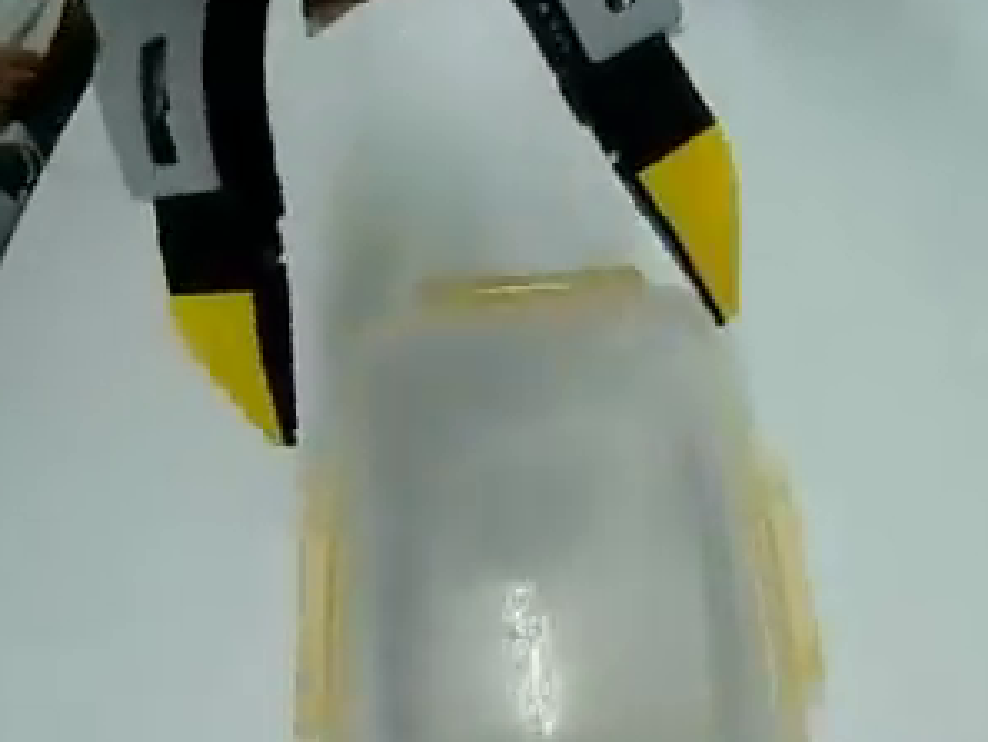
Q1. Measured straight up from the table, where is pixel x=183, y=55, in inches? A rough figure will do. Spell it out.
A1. Six inches.

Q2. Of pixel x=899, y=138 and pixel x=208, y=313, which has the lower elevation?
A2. Pixel x=899, y=138.

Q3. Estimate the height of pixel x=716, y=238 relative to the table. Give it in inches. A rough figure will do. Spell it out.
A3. Five inches.

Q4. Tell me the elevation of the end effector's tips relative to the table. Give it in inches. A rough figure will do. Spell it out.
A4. Three inches.

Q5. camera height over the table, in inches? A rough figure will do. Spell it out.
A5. Nine inches.

